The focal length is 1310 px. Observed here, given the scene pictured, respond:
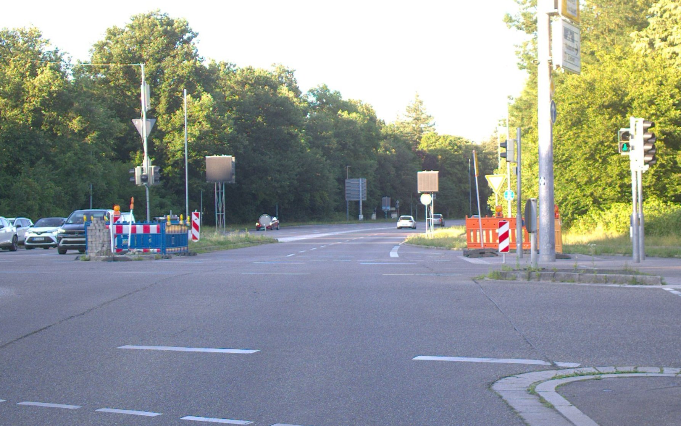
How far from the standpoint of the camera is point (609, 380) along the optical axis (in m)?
10.7

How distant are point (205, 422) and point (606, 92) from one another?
5370 centimetres

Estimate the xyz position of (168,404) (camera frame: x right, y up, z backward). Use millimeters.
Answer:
(-1257, -1387, -9561)

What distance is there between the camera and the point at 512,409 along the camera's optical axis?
30.8ft

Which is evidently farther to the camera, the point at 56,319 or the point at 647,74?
the point at 647,74

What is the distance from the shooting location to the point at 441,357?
12199 millimetres

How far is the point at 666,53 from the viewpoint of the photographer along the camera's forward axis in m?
61.3

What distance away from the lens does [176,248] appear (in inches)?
1513

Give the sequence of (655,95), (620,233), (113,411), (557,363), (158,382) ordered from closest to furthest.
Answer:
(113,411) → (158,382) → (557,363) → (620,233) → (655,95)

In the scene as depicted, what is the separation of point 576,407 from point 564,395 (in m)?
0.53

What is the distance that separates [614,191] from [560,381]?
4829 cm

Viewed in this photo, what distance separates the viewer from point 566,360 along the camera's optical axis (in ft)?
38.9

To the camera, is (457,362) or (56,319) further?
(56,319)

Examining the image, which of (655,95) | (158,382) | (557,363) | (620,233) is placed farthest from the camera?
(655,95)

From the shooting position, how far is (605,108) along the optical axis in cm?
5892

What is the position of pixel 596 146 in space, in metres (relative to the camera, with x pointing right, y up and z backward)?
(11.40, 2.96, -58.29)

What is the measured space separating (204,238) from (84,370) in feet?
122

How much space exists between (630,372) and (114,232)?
27327 mm

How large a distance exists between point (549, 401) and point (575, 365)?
5.98ft

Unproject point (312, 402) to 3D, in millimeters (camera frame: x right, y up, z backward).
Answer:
(-202, -1376, -9594)

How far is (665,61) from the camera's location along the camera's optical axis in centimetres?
6136

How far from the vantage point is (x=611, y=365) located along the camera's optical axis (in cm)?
1154

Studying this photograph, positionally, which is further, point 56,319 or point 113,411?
point 56,319
